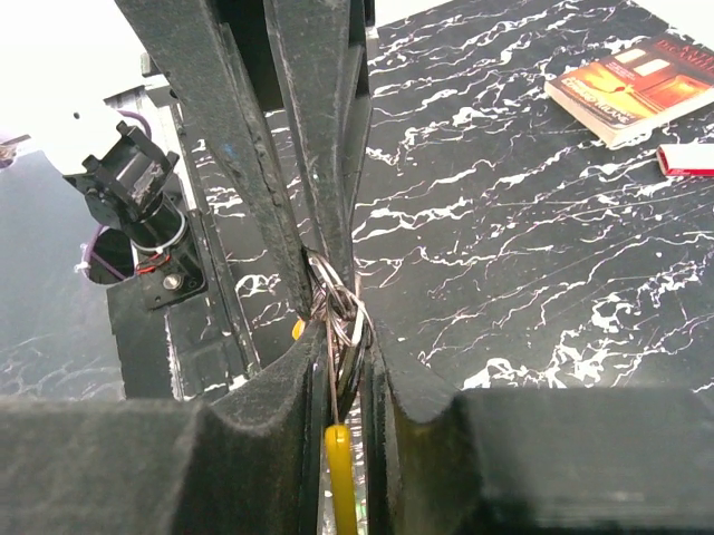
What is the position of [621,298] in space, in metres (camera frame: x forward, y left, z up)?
(0.421, -0.256, -0.026)

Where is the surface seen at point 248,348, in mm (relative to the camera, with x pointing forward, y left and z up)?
(444, 111, -78)

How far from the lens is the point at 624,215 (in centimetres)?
46.9

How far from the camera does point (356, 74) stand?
0.13 metres

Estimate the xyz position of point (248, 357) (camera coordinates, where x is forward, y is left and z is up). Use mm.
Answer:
(439, 110, -86)

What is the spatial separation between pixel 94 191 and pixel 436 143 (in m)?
0.39

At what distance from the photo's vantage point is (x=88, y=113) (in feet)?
1.25

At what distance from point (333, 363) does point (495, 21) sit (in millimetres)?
737

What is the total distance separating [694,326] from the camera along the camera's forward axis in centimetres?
39.9

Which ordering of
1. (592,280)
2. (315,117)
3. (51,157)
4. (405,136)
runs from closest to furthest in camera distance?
1. (315,117)
2. (51,157)
3. (592,280)
4. (405,136)

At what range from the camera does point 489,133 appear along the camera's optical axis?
1.825 feet

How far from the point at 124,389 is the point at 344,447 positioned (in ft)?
1.35

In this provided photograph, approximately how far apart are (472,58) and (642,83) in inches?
8.83

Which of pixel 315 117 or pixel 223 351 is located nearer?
pixel 315 117

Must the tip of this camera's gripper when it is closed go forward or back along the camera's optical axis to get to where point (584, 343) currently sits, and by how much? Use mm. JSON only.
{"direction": "forward", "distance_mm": 253}

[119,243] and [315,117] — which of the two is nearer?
[315,117]

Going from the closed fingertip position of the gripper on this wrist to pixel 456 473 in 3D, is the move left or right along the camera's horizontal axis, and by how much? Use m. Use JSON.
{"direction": "right", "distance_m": 0.018}

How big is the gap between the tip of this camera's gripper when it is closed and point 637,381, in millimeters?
351

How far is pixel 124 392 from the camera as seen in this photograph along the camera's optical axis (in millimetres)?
434

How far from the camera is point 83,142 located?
0.38 m

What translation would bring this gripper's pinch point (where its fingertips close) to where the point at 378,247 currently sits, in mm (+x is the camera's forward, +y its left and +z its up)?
(337, -31, 43)

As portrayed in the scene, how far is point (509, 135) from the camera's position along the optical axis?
55.1 centimetres

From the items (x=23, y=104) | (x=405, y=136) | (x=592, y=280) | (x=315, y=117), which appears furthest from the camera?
(x=405, y=136)

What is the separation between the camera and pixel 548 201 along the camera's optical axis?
490mm

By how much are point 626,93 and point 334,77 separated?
584mm

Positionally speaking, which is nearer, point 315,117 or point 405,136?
point 315,117

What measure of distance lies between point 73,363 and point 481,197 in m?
0.48
